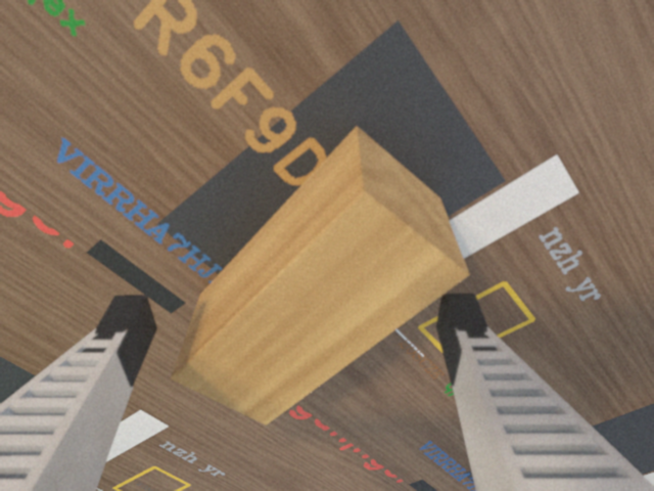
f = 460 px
the block located at (320, 283) compared to the point at (111, 154), nearer: The block located at (320, 283)
less depth (the point at (421, 414) vs the point at (516, 302)): The point at (516, 302)
distance camera to the point at (569, 382): 184 millimetres
line length the point at (421, 414) to the block located at (320, 283): 119 millimetres
